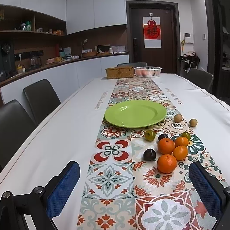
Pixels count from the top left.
Which is the far one, point <141, 47> or the white table @ <189, 98>? Point <141, 47>.
Which is the far one, point <173, 113> or point <216, 79>? Point <216, 79>.
Which is the far one, point <167, 37> or point <81, 193>? Point <167, 37>.
Which is the far one, point <174, 28> or point <33, 51>? Point <174, 28>.
Measure the white table @ <189, 98> to point <173, 113>, straight line. (in m) ~0.2 m.
